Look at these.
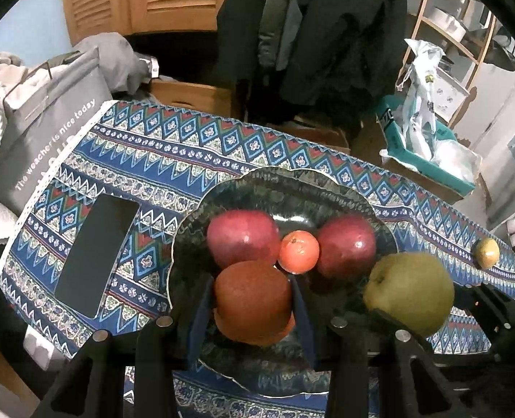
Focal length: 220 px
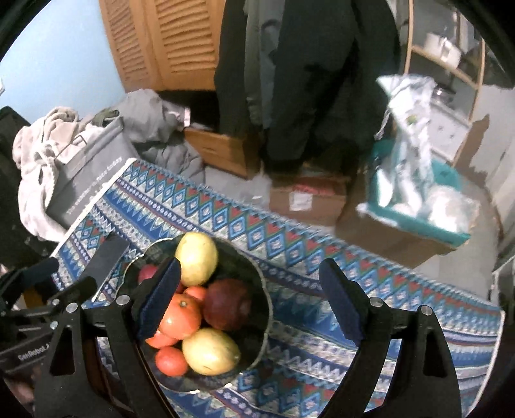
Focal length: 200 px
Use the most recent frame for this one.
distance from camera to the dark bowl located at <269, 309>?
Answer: 21.8cm
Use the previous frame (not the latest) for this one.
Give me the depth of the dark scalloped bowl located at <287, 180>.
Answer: 27.1cm
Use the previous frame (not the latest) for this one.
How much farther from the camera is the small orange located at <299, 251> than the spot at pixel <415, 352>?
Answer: 16.5cm
